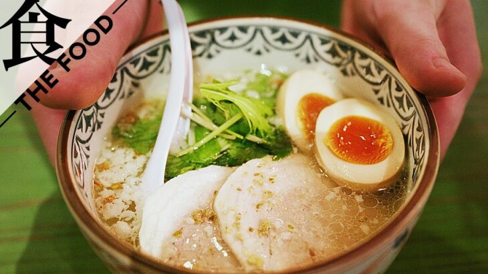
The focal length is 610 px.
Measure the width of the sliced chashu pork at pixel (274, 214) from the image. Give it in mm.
Probably around 57 millimetres.
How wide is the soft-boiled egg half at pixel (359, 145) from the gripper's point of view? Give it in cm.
About 4.7 centimetres, judging by the image.
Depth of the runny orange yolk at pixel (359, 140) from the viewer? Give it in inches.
Roughly 13.6 inches.
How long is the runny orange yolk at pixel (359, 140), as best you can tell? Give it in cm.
Probably 3.8 centimetres.
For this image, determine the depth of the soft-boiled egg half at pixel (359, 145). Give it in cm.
I'd estimate 34.4 centimetres.
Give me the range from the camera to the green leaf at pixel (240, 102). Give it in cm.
The green leaf at pixel (240, 102) sits about 35.6 centimetres away.
